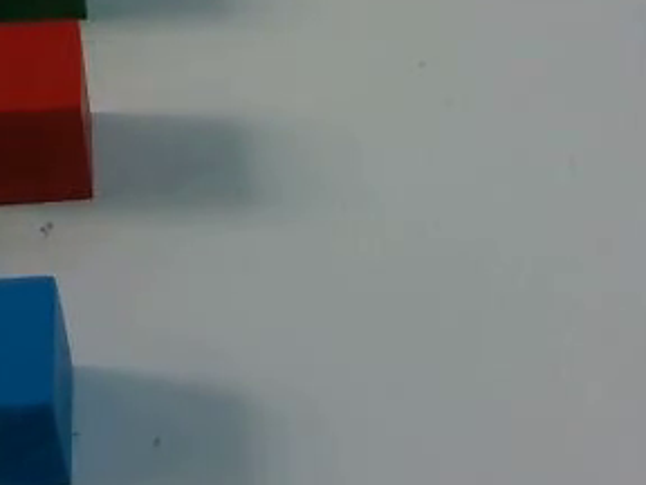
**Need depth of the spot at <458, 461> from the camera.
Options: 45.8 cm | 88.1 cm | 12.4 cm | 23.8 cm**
45.8 cm

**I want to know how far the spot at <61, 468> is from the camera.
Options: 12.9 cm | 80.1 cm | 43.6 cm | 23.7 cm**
43.6 cm

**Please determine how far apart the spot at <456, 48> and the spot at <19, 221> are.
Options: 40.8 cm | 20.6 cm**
20.6 cm

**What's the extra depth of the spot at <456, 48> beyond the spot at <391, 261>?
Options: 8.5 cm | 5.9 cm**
8.5 cm

